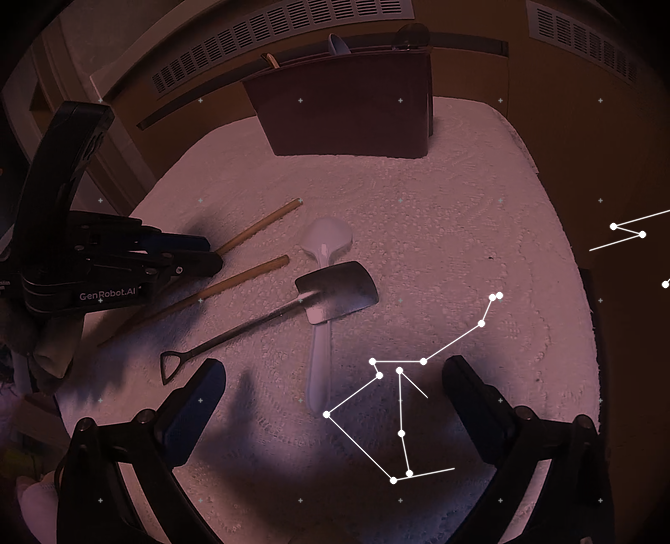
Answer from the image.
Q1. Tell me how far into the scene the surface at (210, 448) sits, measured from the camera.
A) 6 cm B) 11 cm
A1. B

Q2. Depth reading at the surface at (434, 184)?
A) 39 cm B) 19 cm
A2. B

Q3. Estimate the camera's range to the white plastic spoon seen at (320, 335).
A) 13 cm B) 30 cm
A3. A

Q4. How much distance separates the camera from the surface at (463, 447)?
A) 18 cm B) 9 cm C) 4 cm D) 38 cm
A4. B

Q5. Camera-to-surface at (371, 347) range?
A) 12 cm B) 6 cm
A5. A

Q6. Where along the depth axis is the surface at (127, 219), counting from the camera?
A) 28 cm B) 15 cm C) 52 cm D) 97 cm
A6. B

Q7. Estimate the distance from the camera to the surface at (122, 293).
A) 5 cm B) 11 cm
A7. B

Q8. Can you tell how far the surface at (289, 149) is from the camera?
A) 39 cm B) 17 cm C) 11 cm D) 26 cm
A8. D

